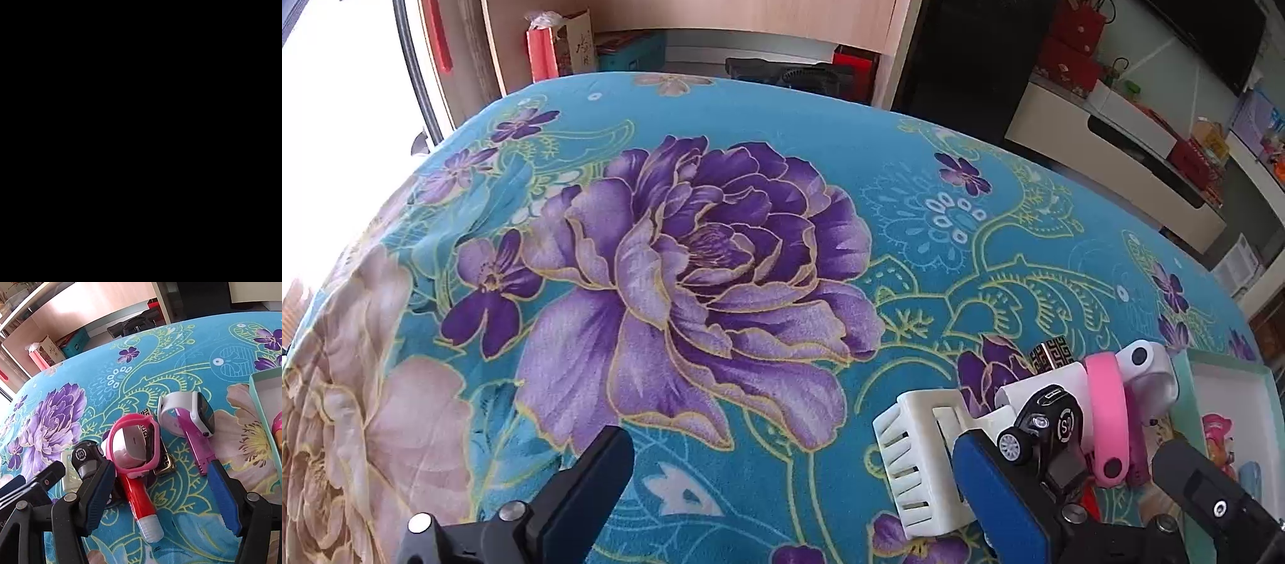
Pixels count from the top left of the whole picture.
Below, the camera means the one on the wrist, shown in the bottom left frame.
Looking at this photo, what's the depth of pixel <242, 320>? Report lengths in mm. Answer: Roughly 234 millimetres
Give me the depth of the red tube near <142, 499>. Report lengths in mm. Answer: Roughly 145 millimetres
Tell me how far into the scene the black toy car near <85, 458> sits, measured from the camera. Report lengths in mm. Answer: Roughly 159 millimetres
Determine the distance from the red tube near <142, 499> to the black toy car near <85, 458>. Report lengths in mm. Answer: Roughly 65 millimetres
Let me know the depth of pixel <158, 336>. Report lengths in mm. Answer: Roughly 292 millimetres
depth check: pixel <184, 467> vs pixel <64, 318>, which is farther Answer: Pixel <64, 318>
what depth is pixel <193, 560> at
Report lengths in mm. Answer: Roughly 110 millimetres
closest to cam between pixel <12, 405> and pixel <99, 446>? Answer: Pixel <99, 446>
